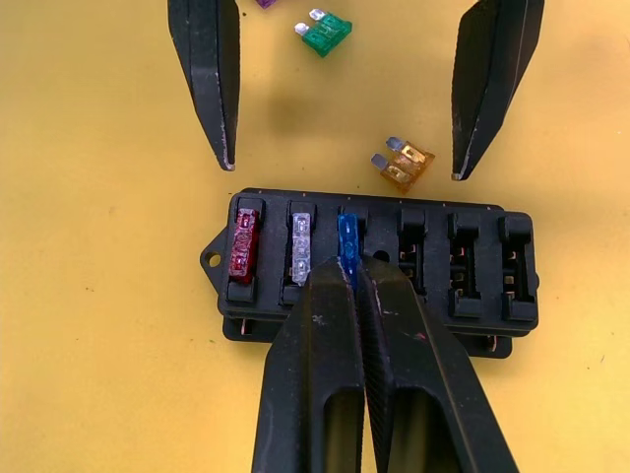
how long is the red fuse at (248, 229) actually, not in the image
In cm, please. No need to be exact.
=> 2 cm
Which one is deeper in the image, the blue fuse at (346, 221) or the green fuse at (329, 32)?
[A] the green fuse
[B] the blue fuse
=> A
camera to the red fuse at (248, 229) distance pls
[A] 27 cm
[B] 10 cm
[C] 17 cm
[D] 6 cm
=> B
